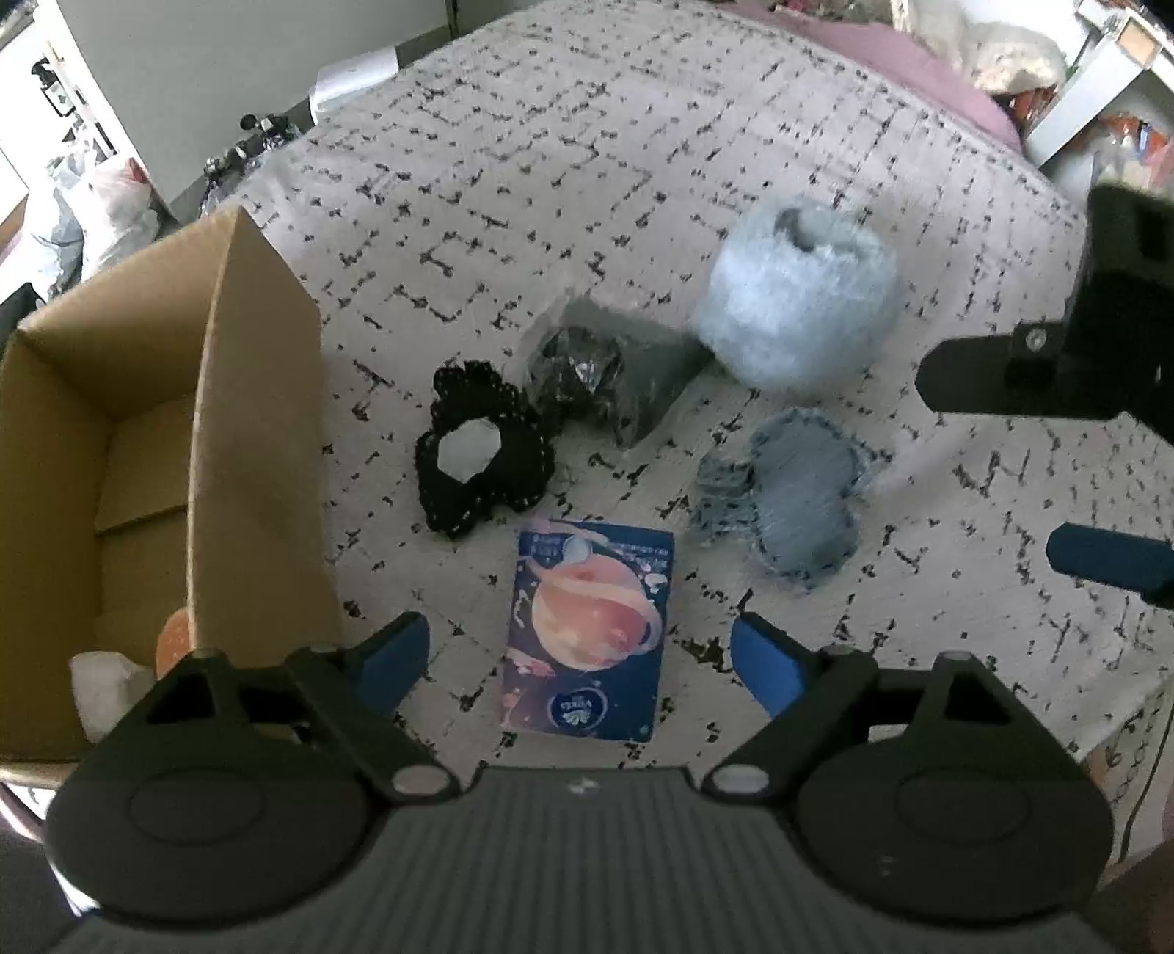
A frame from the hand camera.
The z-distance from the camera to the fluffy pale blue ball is 7.0 inches.
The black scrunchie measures 2.1 inches across.
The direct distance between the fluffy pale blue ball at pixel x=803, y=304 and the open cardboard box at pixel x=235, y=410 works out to 7.6 inches.
